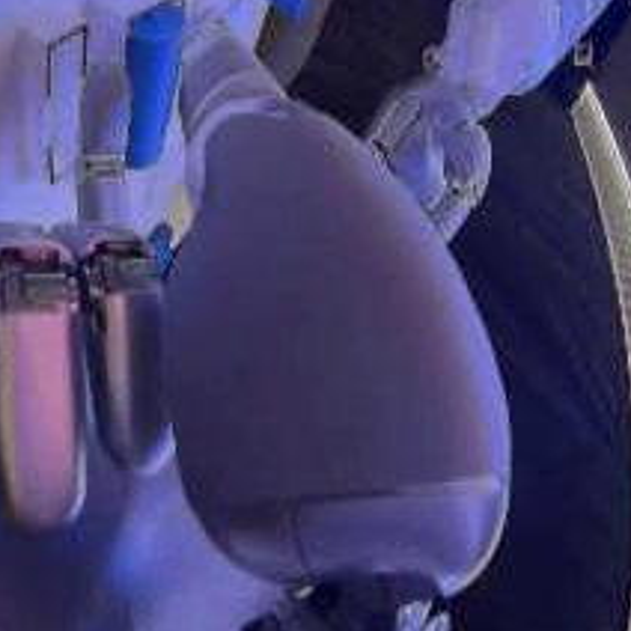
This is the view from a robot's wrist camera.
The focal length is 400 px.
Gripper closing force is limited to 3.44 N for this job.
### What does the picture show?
It shows a close view of a smooth, rounded grey-purple object among pale and shiny mechanical-looking parts under blue-purple light.

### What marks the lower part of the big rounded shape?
A seam line runs across it near the bottom.

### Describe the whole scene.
A large, smooth, rounded grey-purple shape fills the middle of the view, with two shiny metallic rounded parts to its left. Pale mechanical-looking parts and a bright blue piece are near the top, and a dark area lies to the right. Everything is tinted by blue-purple light.

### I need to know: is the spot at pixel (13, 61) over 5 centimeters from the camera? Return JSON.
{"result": true}

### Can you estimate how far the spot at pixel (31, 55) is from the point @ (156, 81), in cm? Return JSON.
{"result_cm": 5.1}

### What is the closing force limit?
3.44 N

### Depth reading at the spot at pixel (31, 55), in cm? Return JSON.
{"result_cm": 9.6}

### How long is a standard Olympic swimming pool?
A standard Olympic swimming pool is 50 metres long.

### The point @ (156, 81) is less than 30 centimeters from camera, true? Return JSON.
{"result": true}

